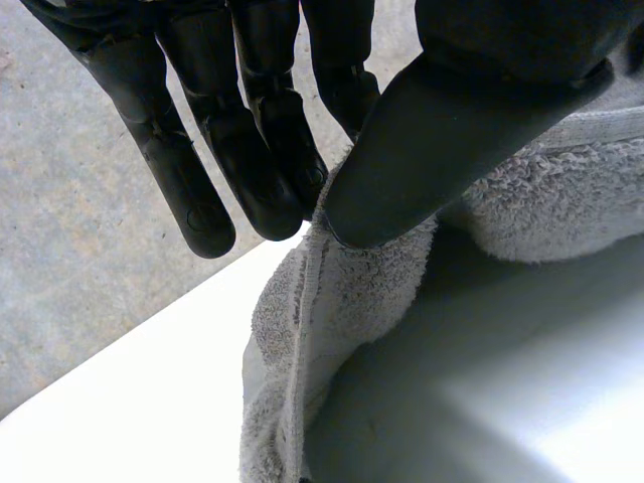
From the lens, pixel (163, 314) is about 61 centimeters away.
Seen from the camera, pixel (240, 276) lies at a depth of 59 centimeters.
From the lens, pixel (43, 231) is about 57 centimeters away.
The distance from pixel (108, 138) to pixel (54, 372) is 37 centimeters.
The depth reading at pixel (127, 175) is 60 centimeters.
